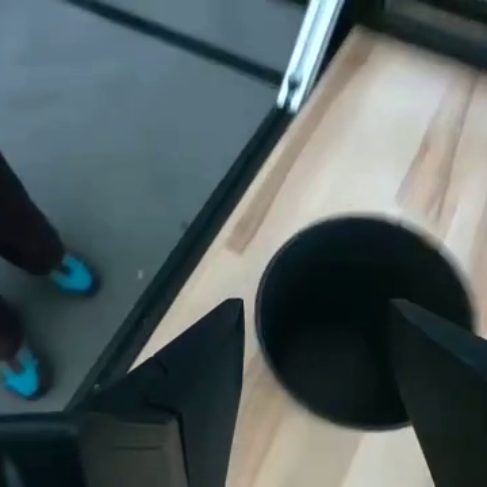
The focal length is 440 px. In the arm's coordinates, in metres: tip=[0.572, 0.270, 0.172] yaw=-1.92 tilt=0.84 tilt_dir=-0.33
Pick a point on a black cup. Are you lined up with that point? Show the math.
Black cup: at (355, 263)
Where the gripper would land if lowered vertically: (307, 407)
Error right in the picture ≈ 0.019 m
Error up in the picture ≈ 0.050 m
Picture right, in the arm's axes = (cos(yaw), sin(yaw)) = (cos(-1.92), sin(-1.92)) = (-0.342, -0.940)
Picture up, in the arm's axes = (-sin(yaw), cos(yaw)) = (0.940, -0.342)
Move = error right × picture right + error up × picture up = 0.019 × (-0.342, -0.940) + 0.050 × (0.940, -0.342) = (0.041, -0.035) m
Target = tip + move = (0.572, 0.270) + (0.041, -0.035) = (0.613, 0.235) m
Length of the move = √(0.041² + (-0.035)²) = 0.054 m
Lined up (within 0.02 m)? 0.054 ≥ 0.02, so no
